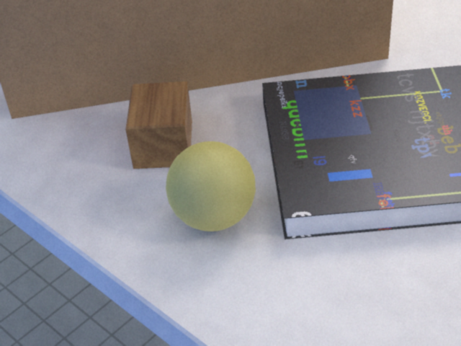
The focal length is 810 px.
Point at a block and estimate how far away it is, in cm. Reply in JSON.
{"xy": [158, 123], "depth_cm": 54.2}
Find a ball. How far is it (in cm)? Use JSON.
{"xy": [210, 186], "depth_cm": 48.1}
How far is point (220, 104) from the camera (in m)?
0.616
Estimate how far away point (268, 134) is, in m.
0.586
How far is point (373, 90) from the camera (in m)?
0.585
